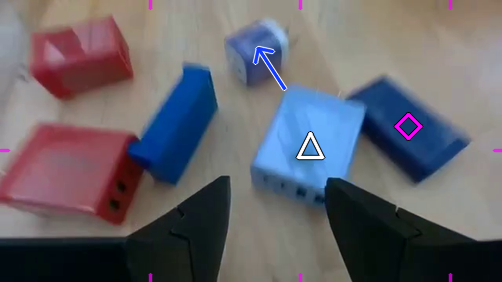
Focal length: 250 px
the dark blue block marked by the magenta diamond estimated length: 2.4 in
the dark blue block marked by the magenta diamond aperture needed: 1.4 in
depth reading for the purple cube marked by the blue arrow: 6.3 in
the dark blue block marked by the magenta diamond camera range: 5.5 in
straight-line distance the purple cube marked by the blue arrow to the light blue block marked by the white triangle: 2.9 in
